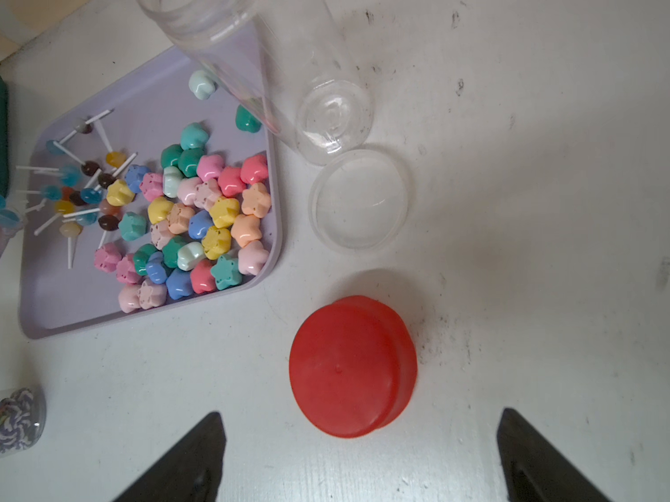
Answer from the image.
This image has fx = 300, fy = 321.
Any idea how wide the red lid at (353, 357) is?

71 mm

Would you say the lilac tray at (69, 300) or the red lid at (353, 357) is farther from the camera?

the lilac tray

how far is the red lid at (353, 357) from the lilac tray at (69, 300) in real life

307 mm

